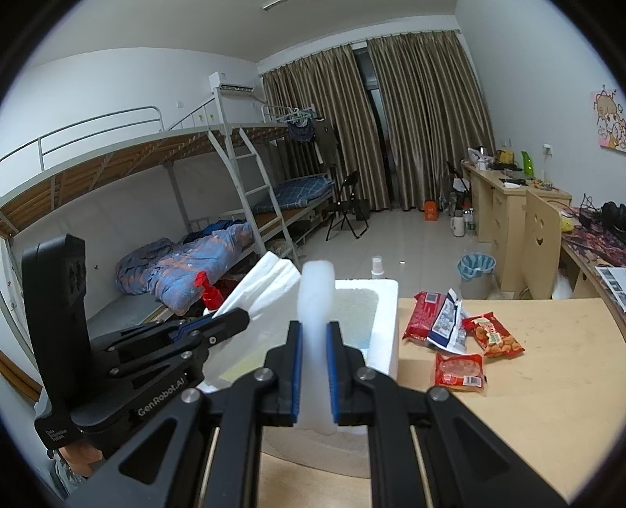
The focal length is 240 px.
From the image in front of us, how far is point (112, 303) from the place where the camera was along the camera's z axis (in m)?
1.502

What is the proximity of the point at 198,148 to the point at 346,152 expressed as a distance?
2.145m

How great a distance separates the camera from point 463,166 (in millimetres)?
2434

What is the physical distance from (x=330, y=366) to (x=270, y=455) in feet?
0.858

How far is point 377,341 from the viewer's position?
18.0 centimetres

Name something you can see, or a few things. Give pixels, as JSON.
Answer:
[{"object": "table", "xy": [548, 391]}]

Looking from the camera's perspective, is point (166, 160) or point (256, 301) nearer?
point (256, 301)

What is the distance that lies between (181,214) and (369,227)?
2290 millimetres

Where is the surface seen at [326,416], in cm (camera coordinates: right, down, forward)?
(0.6, 7.3, 10.1)

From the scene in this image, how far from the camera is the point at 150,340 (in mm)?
144

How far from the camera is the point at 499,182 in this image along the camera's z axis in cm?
123.5

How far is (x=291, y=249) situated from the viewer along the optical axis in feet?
7.092

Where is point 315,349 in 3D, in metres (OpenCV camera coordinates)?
(0.001, 0.039, 0.107)

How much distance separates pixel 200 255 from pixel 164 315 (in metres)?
0.450

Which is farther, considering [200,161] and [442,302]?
[200,161]

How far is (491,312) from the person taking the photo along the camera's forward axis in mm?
337

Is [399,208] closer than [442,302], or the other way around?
[442,302]

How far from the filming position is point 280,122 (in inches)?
96.10
